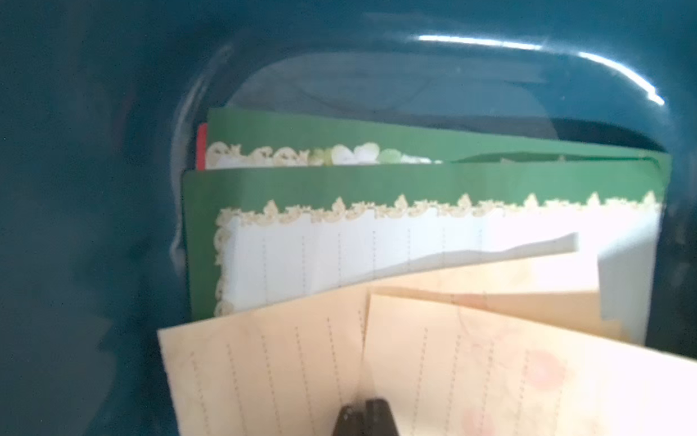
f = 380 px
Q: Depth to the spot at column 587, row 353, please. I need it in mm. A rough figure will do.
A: 87 millimeters
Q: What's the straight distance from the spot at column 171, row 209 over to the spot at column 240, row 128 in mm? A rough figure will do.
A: 25 millimeters
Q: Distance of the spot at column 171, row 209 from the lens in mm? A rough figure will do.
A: 95 millimeters
